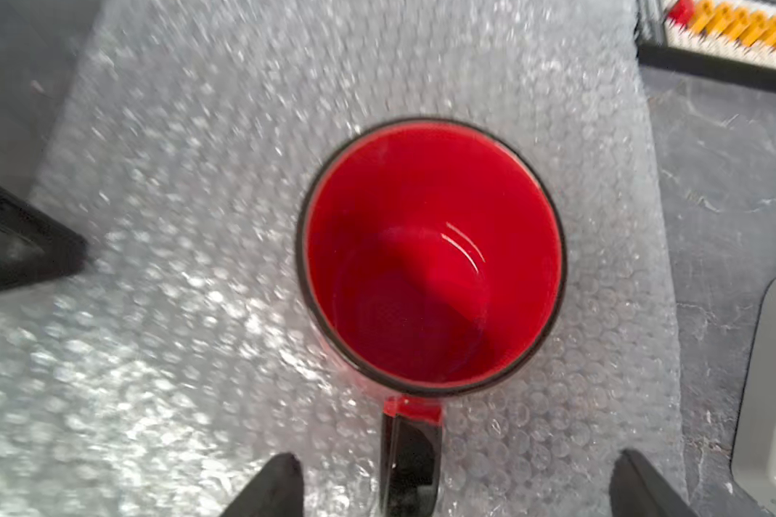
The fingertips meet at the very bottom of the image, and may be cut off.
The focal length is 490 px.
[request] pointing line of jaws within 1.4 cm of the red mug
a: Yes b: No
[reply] b
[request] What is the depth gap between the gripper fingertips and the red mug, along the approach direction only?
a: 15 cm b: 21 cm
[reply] a
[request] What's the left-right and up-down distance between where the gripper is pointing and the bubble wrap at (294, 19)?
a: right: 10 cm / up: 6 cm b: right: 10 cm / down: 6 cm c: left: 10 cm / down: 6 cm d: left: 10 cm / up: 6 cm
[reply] d
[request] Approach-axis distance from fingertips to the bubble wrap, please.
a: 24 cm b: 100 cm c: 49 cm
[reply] a
